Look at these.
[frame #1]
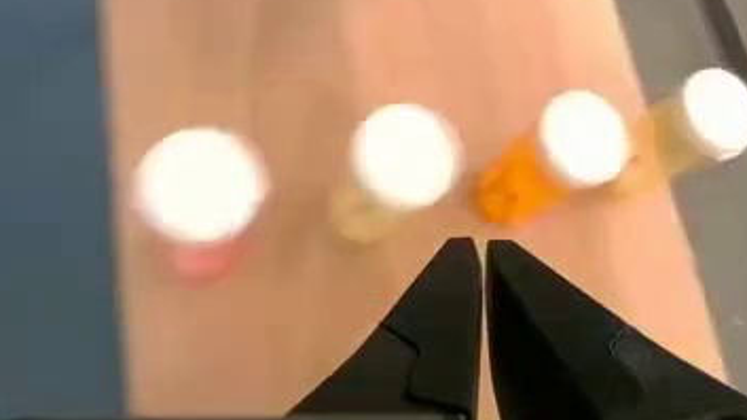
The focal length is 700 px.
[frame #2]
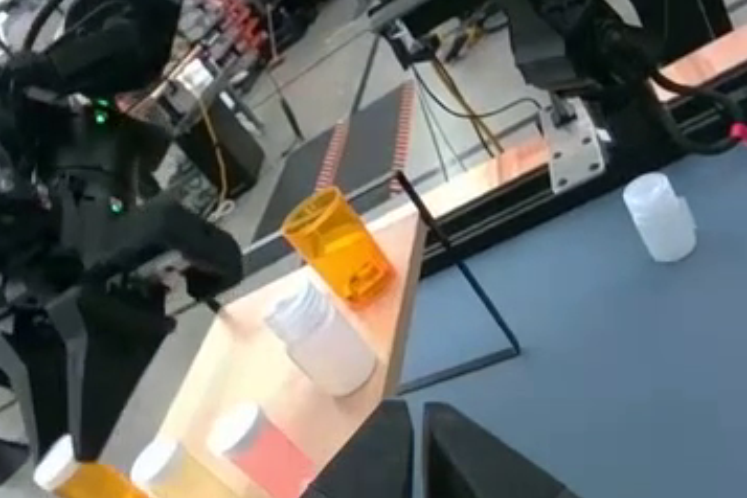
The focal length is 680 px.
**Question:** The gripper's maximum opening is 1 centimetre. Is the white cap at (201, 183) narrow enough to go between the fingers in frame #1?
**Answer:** No

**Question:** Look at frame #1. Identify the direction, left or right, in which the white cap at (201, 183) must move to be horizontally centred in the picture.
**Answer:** Right

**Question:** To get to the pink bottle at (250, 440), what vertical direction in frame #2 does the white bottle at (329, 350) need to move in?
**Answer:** Down

